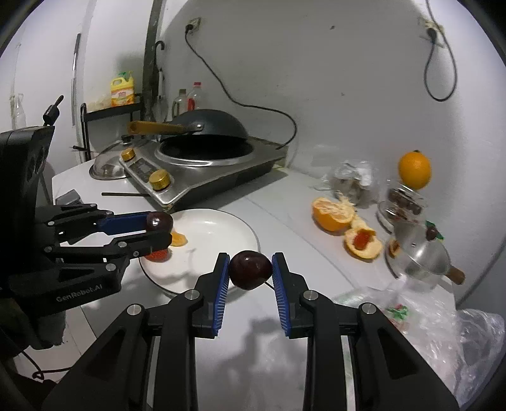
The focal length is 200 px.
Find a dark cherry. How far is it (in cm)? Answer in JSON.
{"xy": [250, 268], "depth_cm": 11.0}
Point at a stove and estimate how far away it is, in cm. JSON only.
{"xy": [182, 170], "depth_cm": 38.3}
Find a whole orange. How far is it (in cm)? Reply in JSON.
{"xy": [415, 173], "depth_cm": 32.0}
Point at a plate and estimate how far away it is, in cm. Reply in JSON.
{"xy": [211, 231], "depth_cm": 33.7}
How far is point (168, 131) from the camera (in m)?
0.388
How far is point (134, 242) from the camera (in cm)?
13.1
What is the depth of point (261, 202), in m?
0.463
